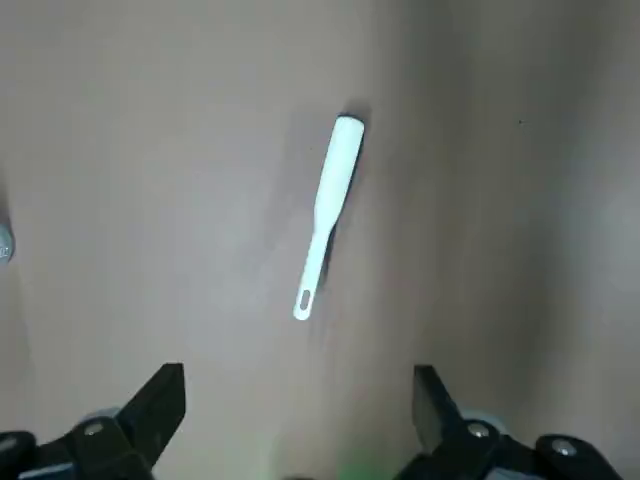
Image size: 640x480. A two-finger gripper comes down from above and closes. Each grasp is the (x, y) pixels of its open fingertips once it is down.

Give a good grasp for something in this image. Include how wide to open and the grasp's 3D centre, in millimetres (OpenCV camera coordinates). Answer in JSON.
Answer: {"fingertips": [[306, 211], [343, 221]], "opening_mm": 55, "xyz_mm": [5, -42, 560]}

